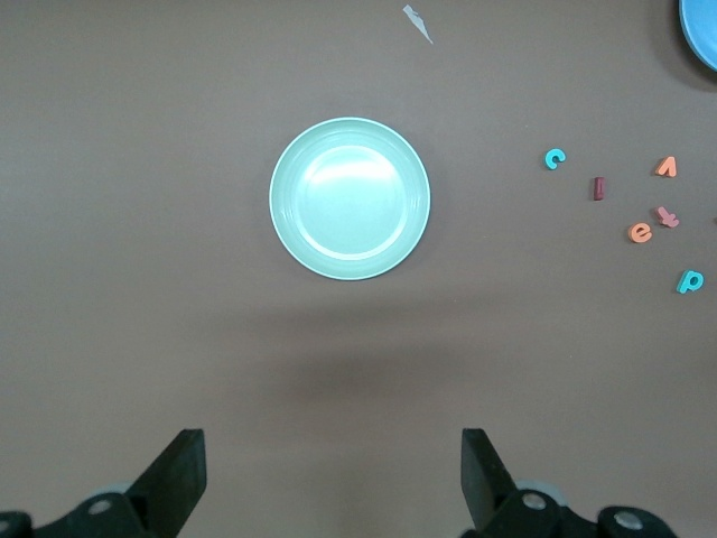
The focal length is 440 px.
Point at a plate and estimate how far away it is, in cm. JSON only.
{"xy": [350, 193], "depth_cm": 55.0}
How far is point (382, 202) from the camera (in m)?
0.55
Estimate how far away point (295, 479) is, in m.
0.62
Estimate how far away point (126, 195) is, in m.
0.56
